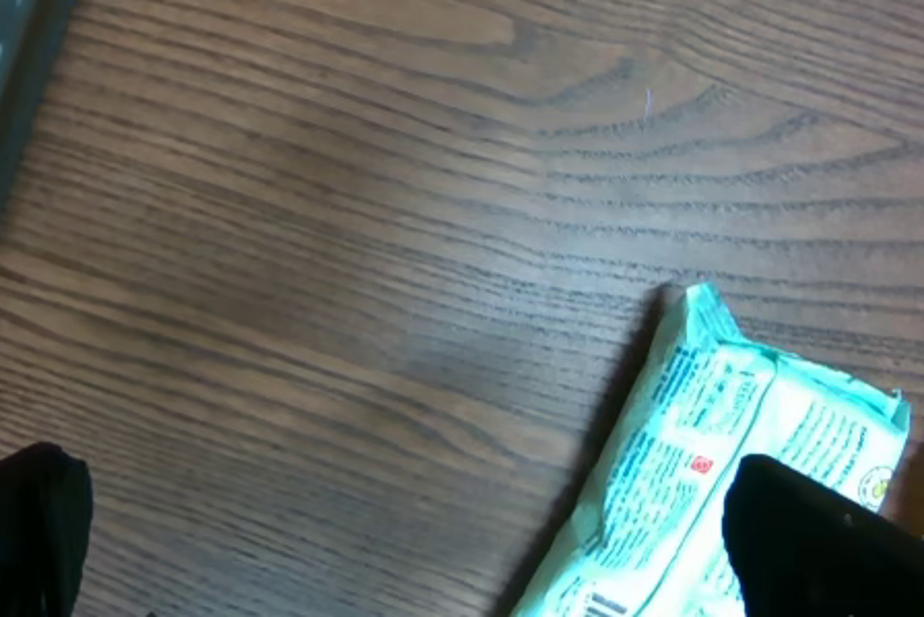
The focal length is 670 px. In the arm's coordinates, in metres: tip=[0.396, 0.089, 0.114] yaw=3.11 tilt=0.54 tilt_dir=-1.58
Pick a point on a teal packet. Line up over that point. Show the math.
Teal packet: pixel (731, 399)
Going straight down, the gripper lands at: (402, 385)
Error right in the image ≈ 0.090 m
Error up in the image ≈ 0.001 m
Image right, in the arm's axes = (cos(yaw), sin(yaw)) = (cos(3.11), sin(3.11)) = (-1.000, 0.032)
Image up, in the arm's axes = (-sin(yaw), cos(yaw)) = (-0.032, -1.000)
Move = error right · image right + error up · image up = 0.090 · (-1.000, 0.032) + 0.001 · (-0.032, -1.000) = (-0.090, 0.002) m
Goal = tip + move = (0.396, 0.089) + (-0.090, 0.002) = (0.306, 0.091) m
Distance to move = √((-0.090)² + 0.002²) = 0.090 m
Already lined up (within 0.02 m)? 0.090 ≥ 0.02, so no
